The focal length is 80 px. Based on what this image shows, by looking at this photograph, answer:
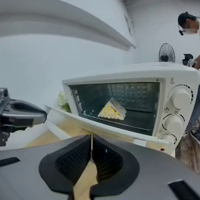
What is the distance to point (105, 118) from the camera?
1.052 ft

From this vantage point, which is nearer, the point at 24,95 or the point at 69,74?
the point at 24,95

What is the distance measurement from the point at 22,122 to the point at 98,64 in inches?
33.96

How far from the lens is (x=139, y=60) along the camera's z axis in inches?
95.54

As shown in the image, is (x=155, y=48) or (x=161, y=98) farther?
(x=155, y=48)

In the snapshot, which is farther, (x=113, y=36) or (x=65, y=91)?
(x=113, y=36)

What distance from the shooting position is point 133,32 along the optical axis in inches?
77.45

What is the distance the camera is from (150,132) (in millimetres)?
227

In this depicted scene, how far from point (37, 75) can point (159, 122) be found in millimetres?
565

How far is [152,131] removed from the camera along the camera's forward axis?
0.22m

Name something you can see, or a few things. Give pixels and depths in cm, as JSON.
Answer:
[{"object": "yellow food wedge", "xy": [112, 110], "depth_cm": 29.2}]

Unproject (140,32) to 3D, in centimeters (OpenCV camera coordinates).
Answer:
(135.8, -208.9, 199.7)

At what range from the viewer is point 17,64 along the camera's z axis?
26.6 centimetres

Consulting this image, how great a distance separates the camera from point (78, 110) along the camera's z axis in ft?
1.27

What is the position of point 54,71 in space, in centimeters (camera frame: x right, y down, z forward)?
(-28.7, -18.6, 45.2)

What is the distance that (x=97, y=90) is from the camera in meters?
0.50

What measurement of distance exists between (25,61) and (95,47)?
2.321ft

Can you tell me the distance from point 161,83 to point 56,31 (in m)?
0.67
